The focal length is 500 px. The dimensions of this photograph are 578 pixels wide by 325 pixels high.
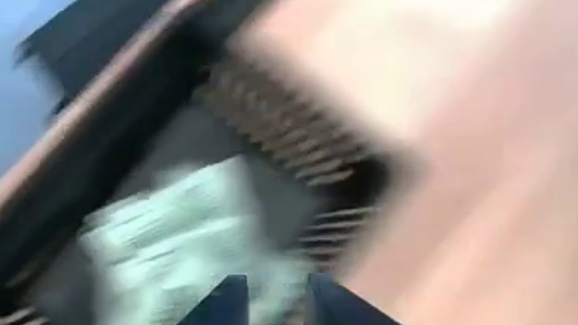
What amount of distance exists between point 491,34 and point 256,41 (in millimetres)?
122

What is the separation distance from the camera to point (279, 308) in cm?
18.2

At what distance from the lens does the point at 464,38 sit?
10.83 inches

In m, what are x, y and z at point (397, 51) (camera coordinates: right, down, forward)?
(0.053, -0.055, 0.267)

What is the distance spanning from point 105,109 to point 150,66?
0.03 m

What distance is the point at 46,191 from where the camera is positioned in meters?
0.18

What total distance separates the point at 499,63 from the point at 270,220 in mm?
144

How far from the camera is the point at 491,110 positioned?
0.27 metres

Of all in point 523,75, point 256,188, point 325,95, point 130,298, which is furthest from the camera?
point 523,75

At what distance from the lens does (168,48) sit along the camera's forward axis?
20.2cm

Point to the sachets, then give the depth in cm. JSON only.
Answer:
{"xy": [165, 243], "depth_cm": 19.4}

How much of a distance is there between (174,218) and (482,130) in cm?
16.1

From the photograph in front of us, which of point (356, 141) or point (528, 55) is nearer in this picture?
point (356, 141)

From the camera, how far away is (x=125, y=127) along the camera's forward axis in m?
0.21

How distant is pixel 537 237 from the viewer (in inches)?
10.02

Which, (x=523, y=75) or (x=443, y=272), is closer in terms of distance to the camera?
(x=443, y=272)

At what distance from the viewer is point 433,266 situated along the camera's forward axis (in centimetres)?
24.2

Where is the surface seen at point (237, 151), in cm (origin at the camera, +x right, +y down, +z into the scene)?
(-2.5, -0.5, 23.7)
